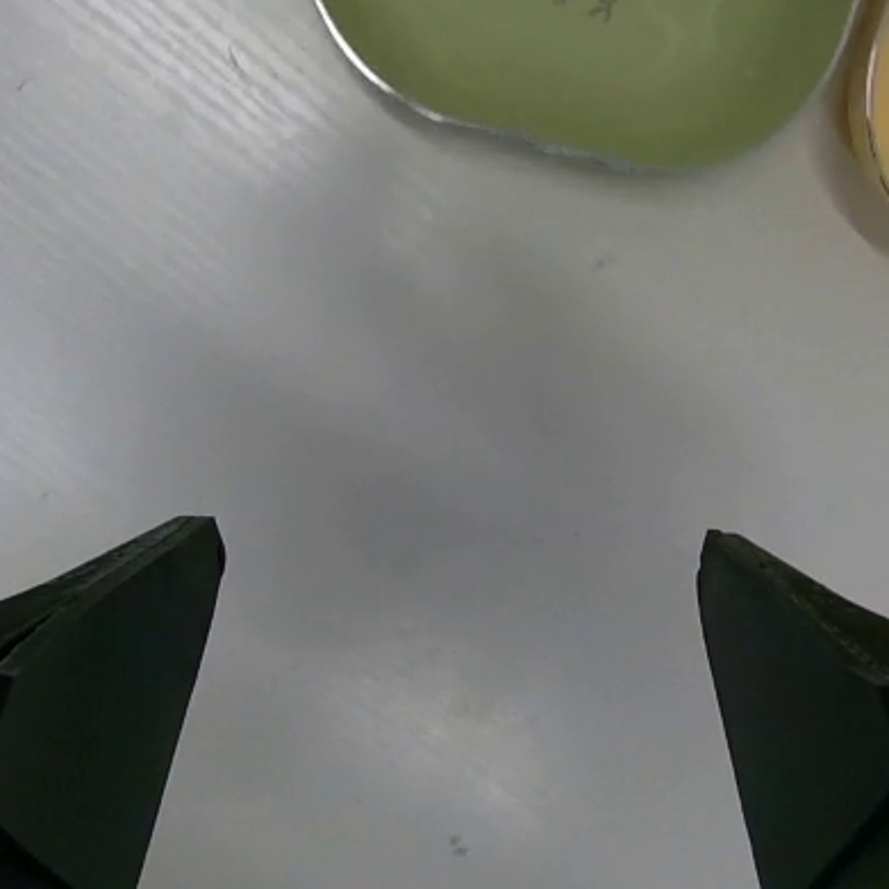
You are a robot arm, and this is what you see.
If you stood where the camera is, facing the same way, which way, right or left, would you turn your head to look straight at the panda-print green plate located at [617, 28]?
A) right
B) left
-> A) right
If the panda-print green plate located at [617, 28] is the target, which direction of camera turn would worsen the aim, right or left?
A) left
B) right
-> A) left
